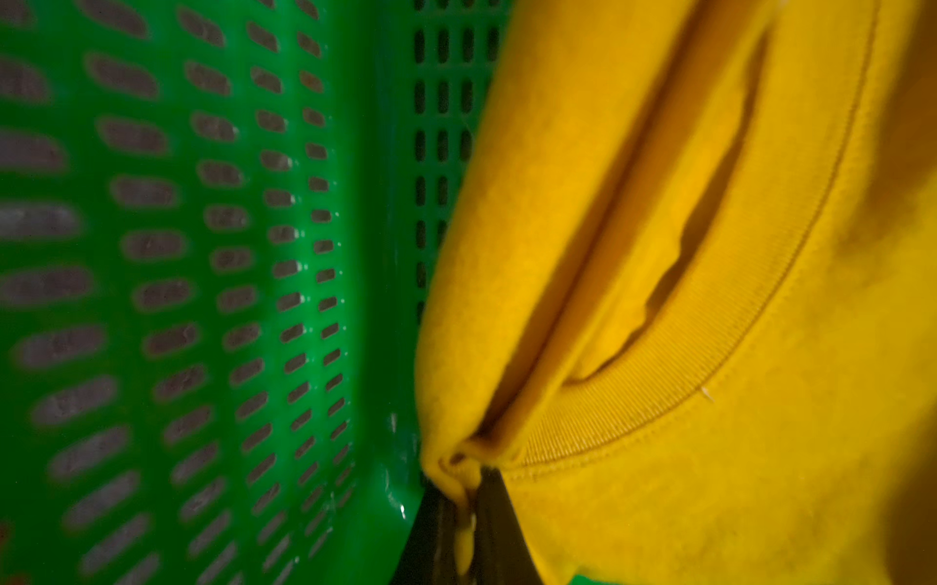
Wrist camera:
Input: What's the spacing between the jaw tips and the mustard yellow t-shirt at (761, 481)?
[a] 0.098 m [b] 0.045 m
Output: [a]
